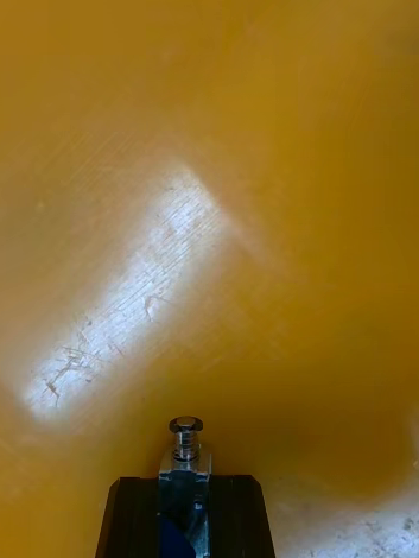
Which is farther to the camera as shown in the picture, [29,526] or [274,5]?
[29,526]

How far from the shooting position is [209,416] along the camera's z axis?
0.103 metres

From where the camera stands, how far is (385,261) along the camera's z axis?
0.091 meters

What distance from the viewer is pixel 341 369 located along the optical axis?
9.7cm

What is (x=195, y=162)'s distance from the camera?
0.093 metres

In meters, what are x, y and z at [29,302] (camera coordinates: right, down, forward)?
(-0.041, 0.005, 0.105)

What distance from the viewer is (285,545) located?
106 mm

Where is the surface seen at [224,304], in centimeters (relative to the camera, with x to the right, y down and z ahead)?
(0.3, 0.5, 9.8)

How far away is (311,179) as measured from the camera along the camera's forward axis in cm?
9.0

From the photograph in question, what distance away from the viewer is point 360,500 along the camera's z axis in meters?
0.102

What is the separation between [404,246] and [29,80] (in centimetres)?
8.3

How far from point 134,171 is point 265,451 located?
0.066 metres

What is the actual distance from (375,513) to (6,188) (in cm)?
10.7

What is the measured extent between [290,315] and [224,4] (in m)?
0.062

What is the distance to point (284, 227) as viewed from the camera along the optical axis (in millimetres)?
93

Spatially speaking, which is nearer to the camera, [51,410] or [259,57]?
[259,57]

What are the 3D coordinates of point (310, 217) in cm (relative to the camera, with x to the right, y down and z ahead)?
(2.0, -1.2, 9.2)

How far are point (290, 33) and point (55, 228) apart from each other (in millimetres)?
61

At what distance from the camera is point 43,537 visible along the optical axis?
117 mm

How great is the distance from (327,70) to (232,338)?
0.182 ft
